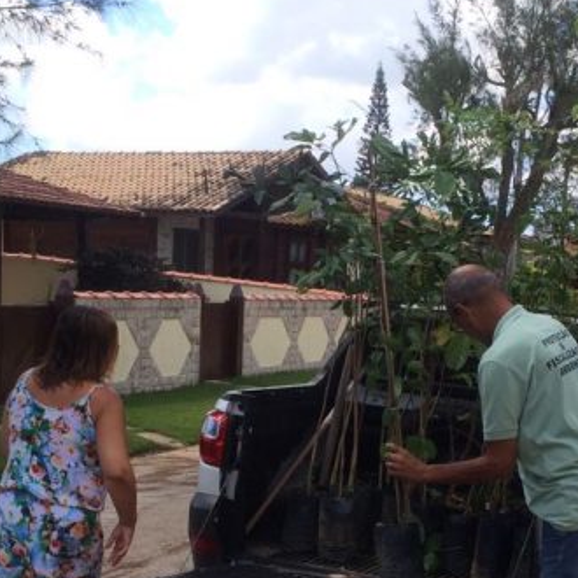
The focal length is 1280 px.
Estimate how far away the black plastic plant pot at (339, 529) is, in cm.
518.8
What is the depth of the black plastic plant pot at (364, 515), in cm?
525.4
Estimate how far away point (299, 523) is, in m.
5.363
